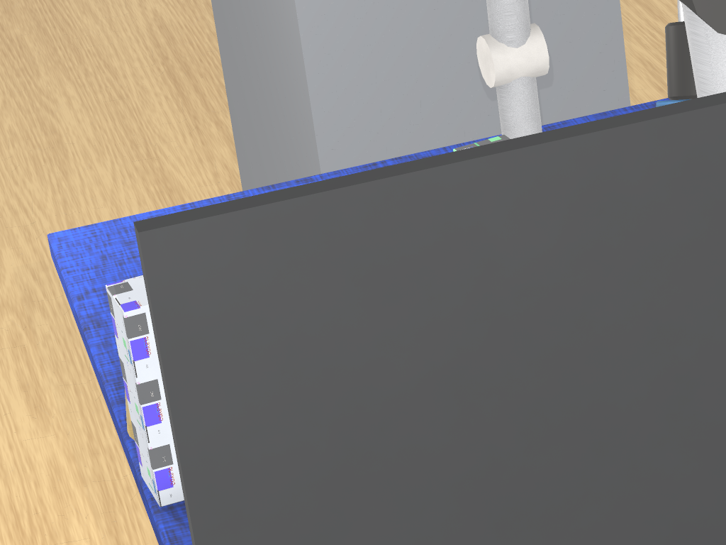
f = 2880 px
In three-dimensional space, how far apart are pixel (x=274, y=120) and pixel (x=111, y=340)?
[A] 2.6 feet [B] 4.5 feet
[B] 4.5 feet
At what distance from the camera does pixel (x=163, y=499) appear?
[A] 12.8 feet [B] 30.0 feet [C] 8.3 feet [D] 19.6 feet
[C] 8.3 feet
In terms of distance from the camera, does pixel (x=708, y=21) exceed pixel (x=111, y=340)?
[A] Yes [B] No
[B] No
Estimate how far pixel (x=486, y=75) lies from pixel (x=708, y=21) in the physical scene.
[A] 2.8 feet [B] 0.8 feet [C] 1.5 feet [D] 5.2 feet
[A] 2.8 feet
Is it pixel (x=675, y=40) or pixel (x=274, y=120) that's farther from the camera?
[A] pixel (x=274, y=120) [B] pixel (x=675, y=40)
[A] pixel (x=274, y=120)
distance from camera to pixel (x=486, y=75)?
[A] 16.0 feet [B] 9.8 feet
[B] 9.8 feet
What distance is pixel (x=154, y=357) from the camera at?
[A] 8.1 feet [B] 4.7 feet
[A] 8.1 feet
